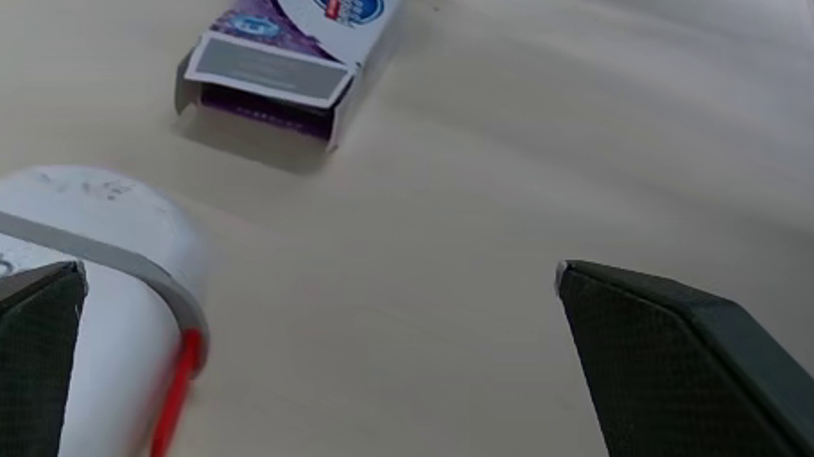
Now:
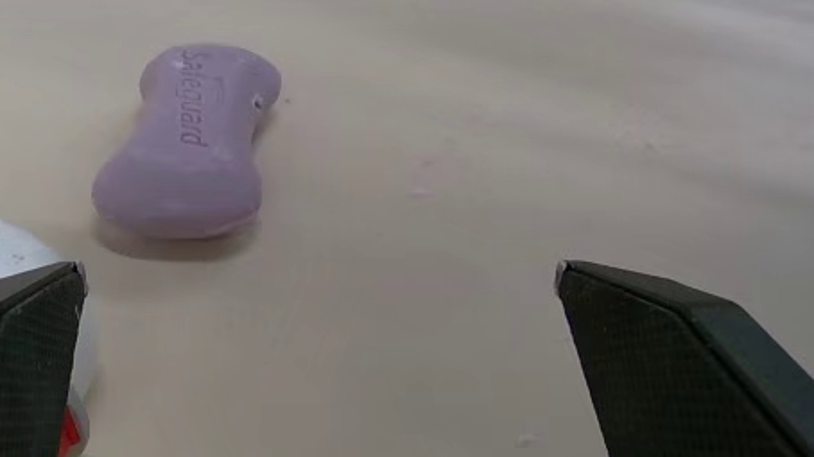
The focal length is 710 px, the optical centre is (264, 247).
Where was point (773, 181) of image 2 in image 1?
[756, 202]
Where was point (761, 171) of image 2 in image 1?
[746, 193]
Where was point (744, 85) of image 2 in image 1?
[734, 119]
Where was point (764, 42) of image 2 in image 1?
[751, 83]
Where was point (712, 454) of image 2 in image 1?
on the gripper
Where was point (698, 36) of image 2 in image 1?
[695, 73]
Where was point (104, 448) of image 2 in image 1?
[215, 377]
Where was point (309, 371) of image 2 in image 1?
[379, 327]
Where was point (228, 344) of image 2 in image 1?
[309, 301]
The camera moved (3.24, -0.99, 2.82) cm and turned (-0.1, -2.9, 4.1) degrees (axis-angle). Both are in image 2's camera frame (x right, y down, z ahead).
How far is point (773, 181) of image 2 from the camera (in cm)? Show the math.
Match in image 1: (756, 202)
Lens distortion: too large to triangulate
Depth ≈ 22.4 cm
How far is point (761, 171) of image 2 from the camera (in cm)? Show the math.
Match in image 1: (746, 193)
Lens distortion: small
Corrected for the turn = (746, 193) rotated by (0.1, 2.9, -4.1) degrees = (795, 153)
Shift in x = 795 − 761 = 34 px
Pixels from centre = 795 − 264 = 531 px
Depth = (focal length × move right − pixels from centre × move ahead) ÷ shift = (710 × 3.24 − 531 × 2.82) ÷ 34 = (2300.4 − 1497.42) ÷ 34 = 802.98 ÷ 34 = 23.6 cm
